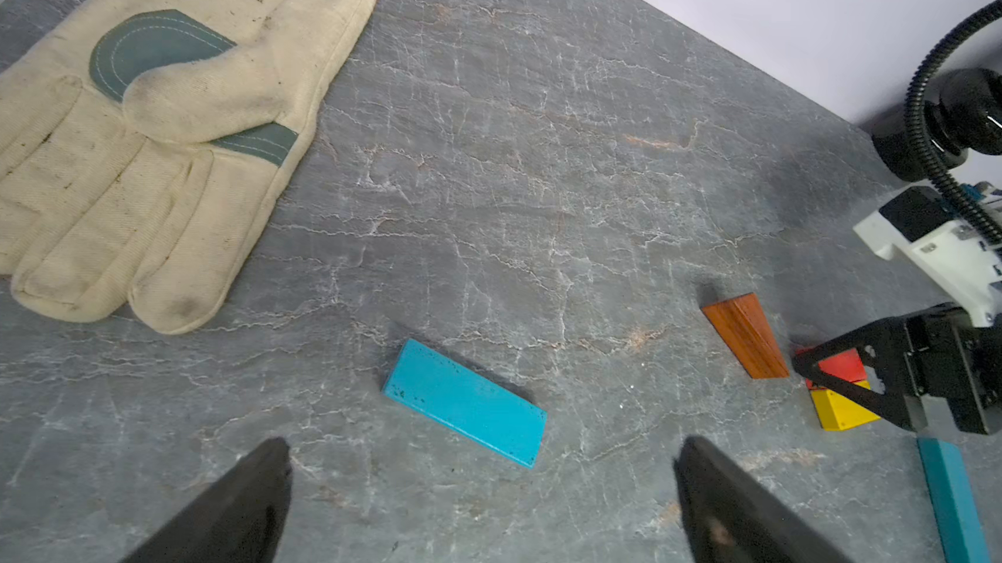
- From the camera's point of view, is the beige work glove or the yellow brick farther away?
(1) the yellow brick
(2) the beige work glove
- 1
- Depth estimate for the teal bar at column 430, row 384, please.
(1) 44.6 cm
(2) 94.6 cm
(3) 21.0 cm
- 3
- What distance separates the yellow brick at column 841, row 413 from the beige work glove at column 114, row 205?
(1) 27.5 cm
(2) 49.9 cm
- 2
- In the real world, how long is the teal bar at column 430, row 384?
(1) 25.0 cm
(2) 17.8 cm
(3) 12.7 cm
(4) 9.0 cm
- 4
